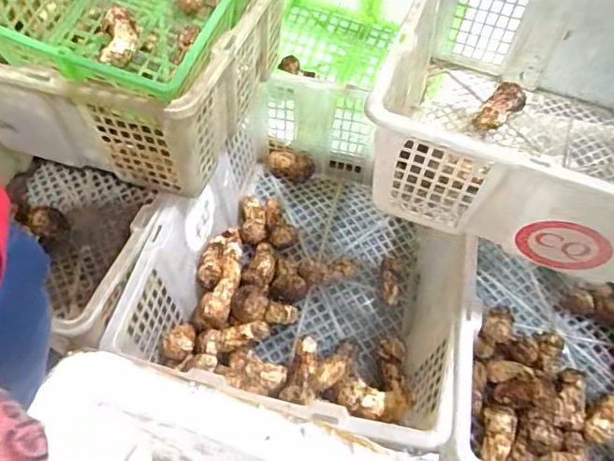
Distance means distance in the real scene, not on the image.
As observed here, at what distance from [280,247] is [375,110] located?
34.4 centimetres

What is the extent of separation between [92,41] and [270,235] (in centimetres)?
33.4

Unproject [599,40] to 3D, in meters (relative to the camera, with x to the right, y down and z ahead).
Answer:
(0.371, -0.240, 0.659)

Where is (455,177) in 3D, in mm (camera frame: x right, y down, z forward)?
(142, -51, 498)

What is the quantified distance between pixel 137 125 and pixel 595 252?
47.6 centimetres

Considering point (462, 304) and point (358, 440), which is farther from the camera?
point (462, 304)

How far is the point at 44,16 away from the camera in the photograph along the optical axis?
0.607m

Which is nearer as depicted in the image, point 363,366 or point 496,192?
point 496,192

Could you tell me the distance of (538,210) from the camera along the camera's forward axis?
488 mm

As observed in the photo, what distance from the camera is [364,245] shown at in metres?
0.779

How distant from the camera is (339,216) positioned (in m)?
0.802

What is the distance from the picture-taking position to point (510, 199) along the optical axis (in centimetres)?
49.5

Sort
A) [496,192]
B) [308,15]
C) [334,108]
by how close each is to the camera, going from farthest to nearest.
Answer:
[308,15] → [334,108] → [496,192]

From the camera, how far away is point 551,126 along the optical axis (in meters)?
0.692

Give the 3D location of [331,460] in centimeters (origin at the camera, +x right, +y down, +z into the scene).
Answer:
(1.6, 14.9, 33.6)

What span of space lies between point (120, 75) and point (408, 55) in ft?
0.958

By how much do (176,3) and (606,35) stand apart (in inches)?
20.96

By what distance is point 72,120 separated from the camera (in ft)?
1.852

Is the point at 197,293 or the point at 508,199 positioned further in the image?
the point at 197,293

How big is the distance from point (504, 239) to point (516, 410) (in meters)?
0.208

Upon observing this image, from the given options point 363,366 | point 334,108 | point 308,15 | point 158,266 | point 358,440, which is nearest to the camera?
point 358,440

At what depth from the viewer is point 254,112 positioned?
2.604ft

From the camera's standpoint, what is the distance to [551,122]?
69.5 centimetres
